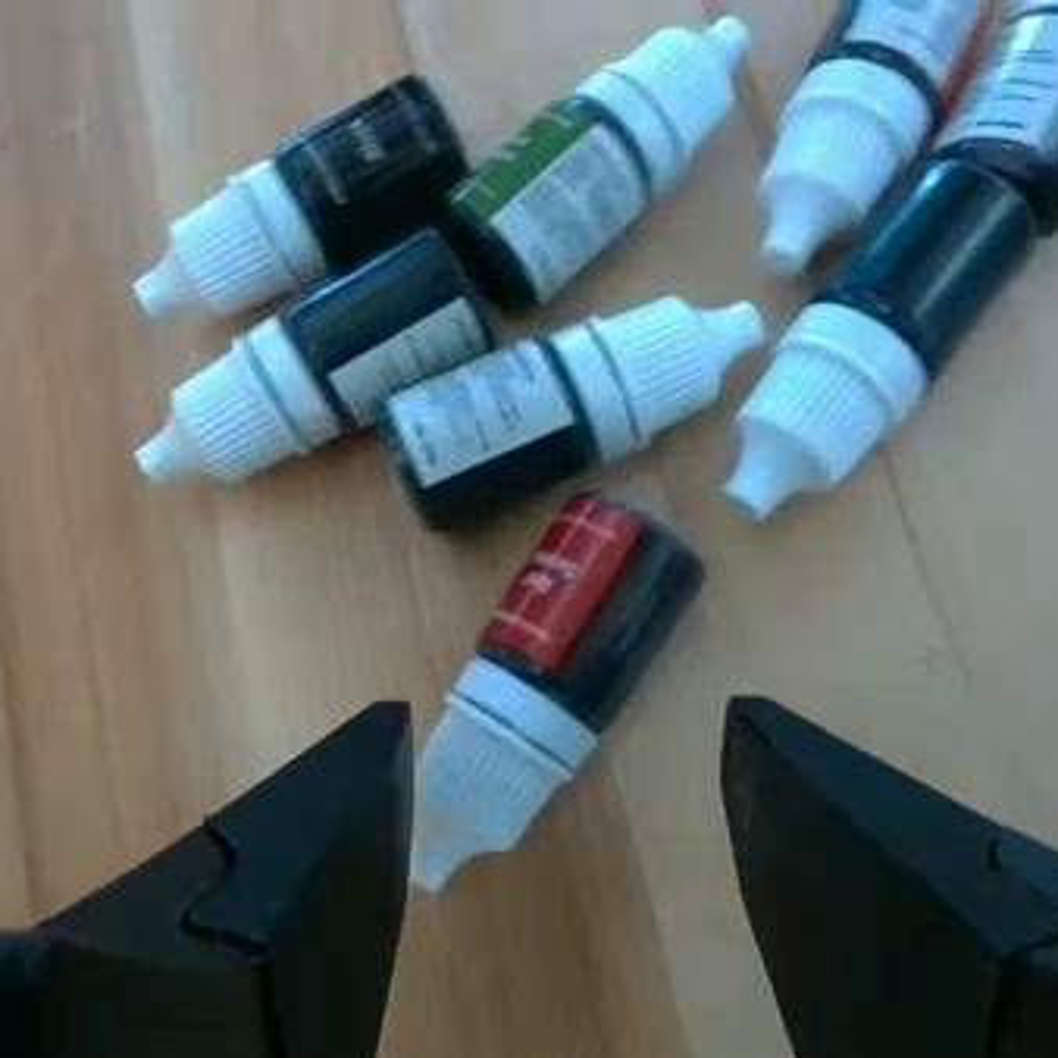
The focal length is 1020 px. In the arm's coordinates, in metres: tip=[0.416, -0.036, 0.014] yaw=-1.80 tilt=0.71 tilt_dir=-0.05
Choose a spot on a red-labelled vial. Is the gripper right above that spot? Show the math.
Red-labelled vial: pixel (552, 621)
Going straight down, the gripper lands at: (576, 751)
Error right in the picture ≈ -0.002 m
Error up in the picture ≈ 0.014 m
Picture right, in the arm's axes = (cos(yaw), sin(yaw)) = (cos(-1.80), sin(-1.80)) = (-0.227, -0.974)
Picture up, in the arm's axes = (-sin(yaw), cos(yaw)) = (0.974, -0.227)
Move = error right * picture right + error up * picture up = -0.002 * (-0.227, -0.974) + 0.014 * (0.974, -0.227) = (0.014, -0.001) m
Target = tip + move = (0.416, -0.036) + (0.014, -0.001) = (0.430, -0.037) m
Distance to move = sqrt(0.014^2 + (-0.001)^2) = 0.014 m
Lined up (within 0.02 m)? 0.014 < 0.02, so yes
